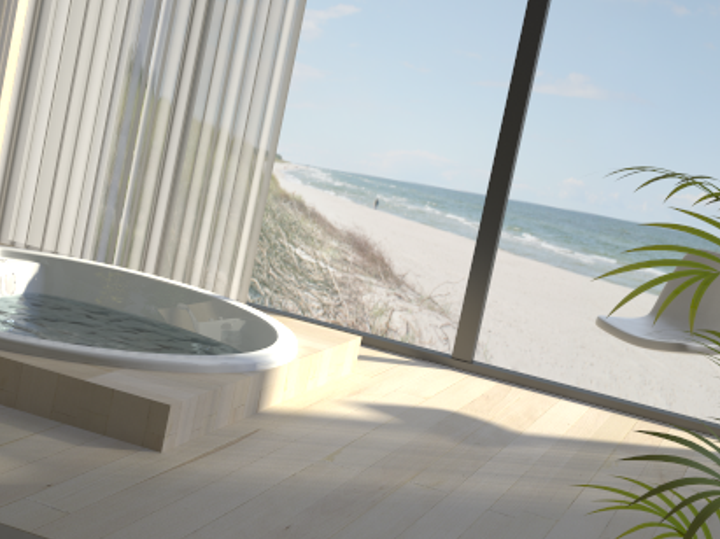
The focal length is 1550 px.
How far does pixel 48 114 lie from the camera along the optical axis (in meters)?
6.31

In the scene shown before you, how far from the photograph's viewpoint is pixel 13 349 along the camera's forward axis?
13.5 feet

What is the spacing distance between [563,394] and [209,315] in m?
1.37

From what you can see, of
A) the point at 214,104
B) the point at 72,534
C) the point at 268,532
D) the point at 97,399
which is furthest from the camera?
the point at 214,104

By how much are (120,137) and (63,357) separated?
215cm

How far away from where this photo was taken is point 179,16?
239 inches

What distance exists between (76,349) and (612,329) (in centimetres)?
187

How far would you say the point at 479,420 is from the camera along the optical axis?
16.8 ft

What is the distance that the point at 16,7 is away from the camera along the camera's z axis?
6240 millimetres

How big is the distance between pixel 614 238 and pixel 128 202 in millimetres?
10361

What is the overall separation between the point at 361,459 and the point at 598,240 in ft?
39.2

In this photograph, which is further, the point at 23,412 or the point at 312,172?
the point at 312,172

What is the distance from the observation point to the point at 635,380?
16.0 meters

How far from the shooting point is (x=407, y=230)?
1610 centimetres

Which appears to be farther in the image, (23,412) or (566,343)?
(566,343)

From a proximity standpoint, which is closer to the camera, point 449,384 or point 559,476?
point 559,476

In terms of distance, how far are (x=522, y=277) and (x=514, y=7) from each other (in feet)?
9.09

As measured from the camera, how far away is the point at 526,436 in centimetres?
502

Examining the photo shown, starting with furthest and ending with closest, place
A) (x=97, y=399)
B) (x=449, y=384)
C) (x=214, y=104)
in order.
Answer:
(x=214, y=104), (x=449, y=384), (x=97, y=399)

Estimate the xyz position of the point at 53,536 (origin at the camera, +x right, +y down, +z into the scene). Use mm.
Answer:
(-621, 540, 3144)

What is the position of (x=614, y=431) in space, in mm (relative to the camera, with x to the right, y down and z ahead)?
(872, 555, 5398)

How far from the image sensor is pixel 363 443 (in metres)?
4.47

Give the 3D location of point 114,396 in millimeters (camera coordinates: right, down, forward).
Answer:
(-626, 323, 3954)
